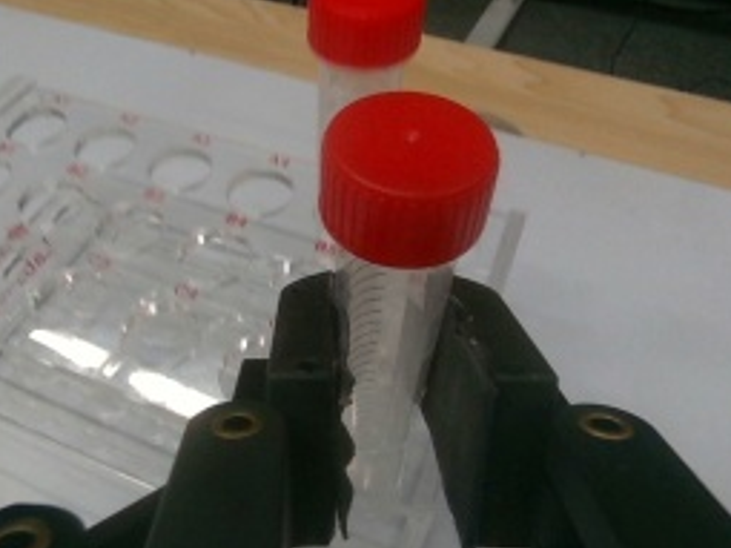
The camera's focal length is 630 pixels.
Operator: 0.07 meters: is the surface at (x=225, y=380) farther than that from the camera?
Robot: Yes
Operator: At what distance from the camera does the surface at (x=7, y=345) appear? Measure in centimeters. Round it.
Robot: 13 centimeters.
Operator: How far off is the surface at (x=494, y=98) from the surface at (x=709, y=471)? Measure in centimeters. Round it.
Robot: Around 21 centimeters.
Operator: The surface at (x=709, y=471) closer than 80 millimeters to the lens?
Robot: No
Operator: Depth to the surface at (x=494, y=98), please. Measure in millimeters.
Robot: I'd say 340 millimeters.
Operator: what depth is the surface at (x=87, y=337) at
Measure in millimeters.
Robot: The surface at (x=87, y=337) sits about 131 millimeters away.
